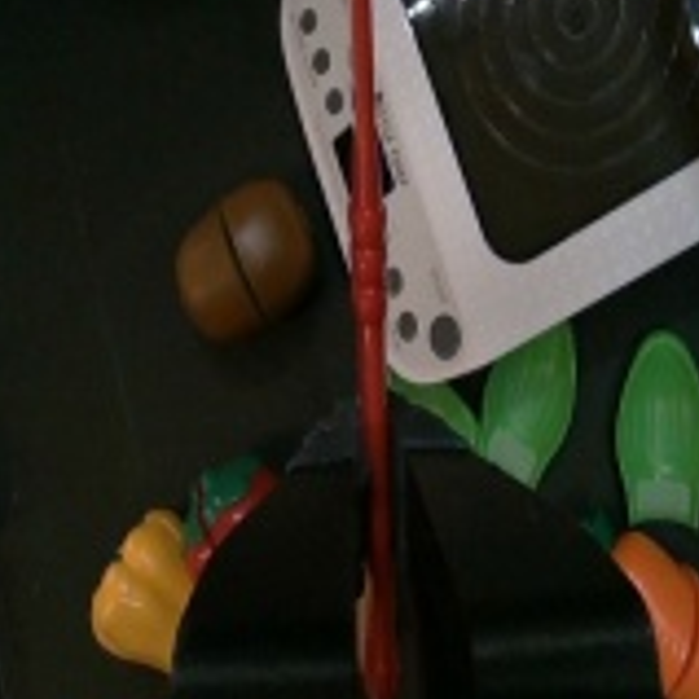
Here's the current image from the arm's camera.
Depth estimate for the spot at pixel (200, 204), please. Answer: About 0.338 meters.
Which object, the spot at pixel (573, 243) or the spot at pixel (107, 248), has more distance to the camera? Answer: The spot at pixel (107, 248).
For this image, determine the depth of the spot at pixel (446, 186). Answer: About 0.279 meters.
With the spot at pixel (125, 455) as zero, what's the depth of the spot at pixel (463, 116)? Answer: About -0.060 meters.
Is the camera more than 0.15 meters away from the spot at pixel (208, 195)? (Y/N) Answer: Y.
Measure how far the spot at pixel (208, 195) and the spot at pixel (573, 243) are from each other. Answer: About 0.172 meters.
